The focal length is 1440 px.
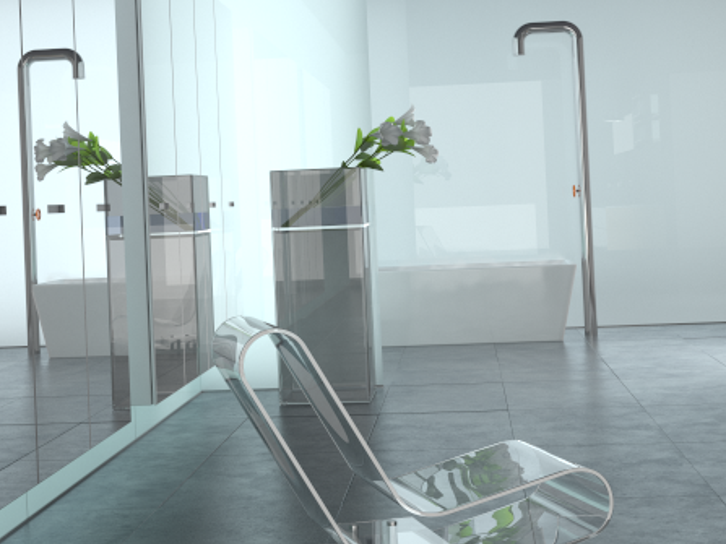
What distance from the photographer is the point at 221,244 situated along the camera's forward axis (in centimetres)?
873

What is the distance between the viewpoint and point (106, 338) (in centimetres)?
588

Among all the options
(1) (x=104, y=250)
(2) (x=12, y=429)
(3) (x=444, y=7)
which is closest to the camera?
(2) (x=12, y=429)

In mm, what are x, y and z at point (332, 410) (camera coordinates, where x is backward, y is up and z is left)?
(-4899, -463, 105)

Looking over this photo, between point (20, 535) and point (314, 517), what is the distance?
1362 millimetres

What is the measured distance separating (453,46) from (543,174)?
4.86 ft

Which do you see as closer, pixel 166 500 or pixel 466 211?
pixel 166 500

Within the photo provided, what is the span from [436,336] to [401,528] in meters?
7.33

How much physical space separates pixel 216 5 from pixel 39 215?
4109mm

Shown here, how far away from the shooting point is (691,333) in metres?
12.7

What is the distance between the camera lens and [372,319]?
9.65 meters

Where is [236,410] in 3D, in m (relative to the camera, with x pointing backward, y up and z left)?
(-9.10, -0.86, 0.80)

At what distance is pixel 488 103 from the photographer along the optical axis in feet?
44.6

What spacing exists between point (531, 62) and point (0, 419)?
9741 mm

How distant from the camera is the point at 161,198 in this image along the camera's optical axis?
703 centimetres

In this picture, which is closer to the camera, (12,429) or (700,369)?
(12,429)

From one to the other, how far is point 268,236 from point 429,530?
495 cm

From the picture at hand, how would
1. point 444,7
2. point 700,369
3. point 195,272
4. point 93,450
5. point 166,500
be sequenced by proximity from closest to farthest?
1. point 166,500
2. point 93,450
3. point 195,272
4. point 700,369
5. point 444,7

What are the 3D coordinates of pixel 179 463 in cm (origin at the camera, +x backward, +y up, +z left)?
(-727, -95, 92)

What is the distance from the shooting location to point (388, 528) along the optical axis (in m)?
5.27

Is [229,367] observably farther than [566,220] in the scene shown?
No

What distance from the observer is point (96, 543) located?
5.61 m

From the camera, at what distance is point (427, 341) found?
1258 centimetres
